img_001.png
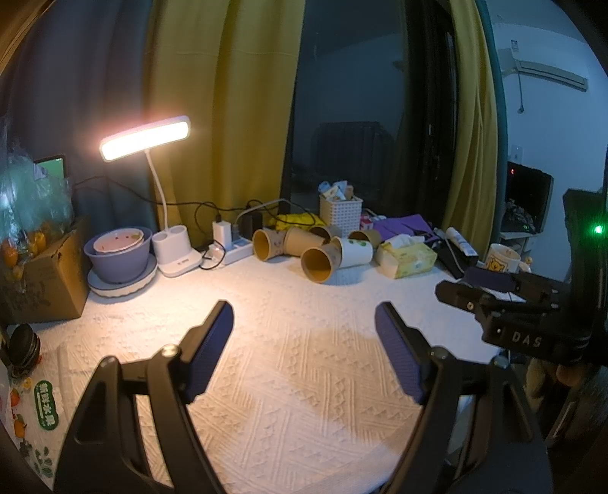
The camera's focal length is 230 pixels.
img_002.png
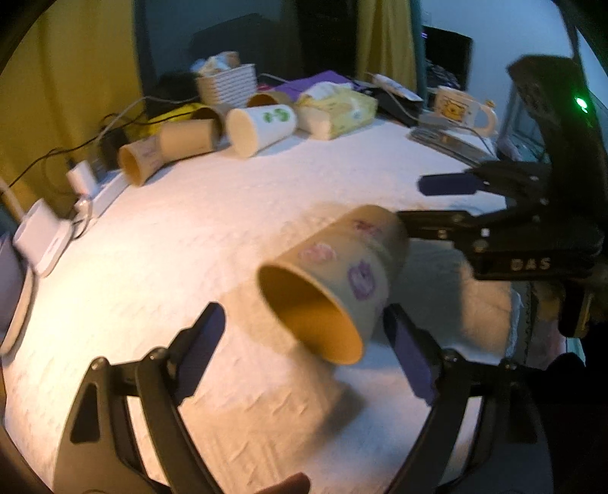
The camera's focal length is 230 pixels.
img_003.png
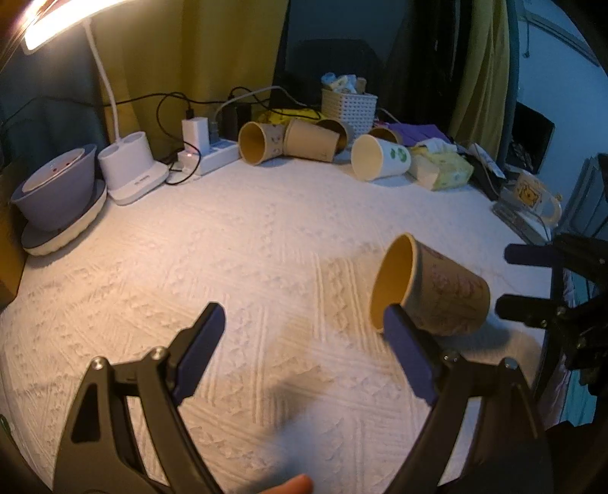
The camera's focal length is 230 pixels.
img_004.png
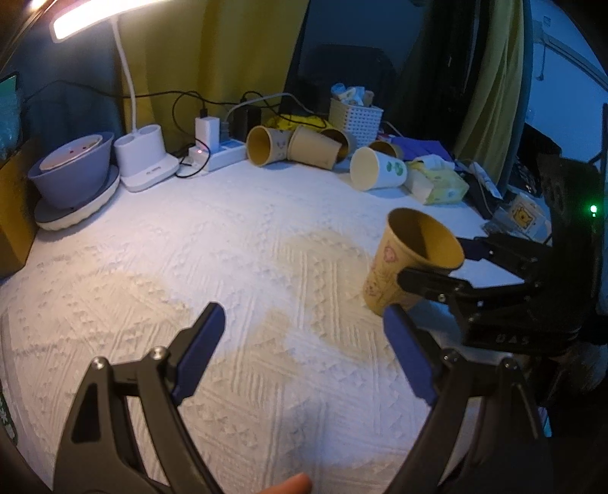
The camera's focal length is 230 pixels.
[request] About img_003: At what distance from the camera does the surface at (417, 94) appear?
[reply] Maybe 83.3 cm.
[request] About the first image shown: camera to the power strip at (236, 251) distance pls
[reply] About 52.4 cm from the camera.
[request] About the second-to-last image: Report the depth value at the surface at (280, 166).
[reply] Its depth is about 36.2 cm.
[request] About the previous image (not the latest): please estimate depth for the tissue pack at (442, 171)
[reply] The tissue pack at (442, 171) sits about 31.9 cm away.
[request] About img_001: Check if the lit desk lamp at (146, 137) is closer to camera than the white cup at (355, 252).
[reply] Yep
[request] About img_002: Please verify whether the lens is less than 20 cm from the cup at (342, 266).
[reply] Yep
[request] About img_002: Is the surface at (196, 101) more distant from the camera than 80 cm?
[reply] Nope
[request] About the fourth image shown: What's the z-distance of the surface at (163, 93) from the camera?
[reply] The camera is 26.4 cm from the surface at (163, 93).
